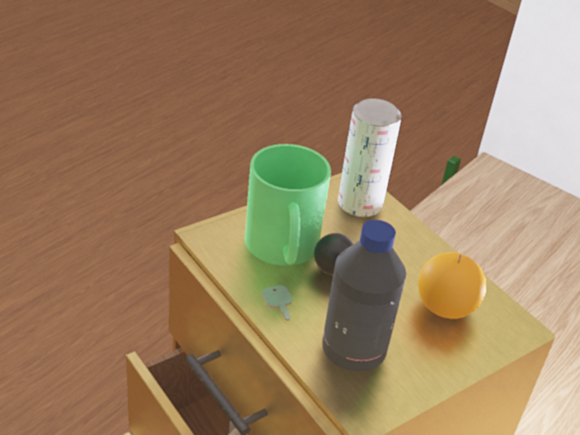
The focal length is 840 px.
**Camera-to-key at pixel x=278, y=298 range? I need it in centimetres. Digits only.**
86.3

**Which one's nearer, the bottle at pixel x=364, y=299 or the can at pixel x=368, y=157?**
bottle

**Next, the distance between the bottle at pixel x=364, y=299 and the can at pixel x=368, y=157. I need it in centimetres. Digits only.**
23.3

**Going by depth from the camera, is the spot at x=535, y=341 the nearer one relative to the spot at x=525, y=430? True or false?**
True.

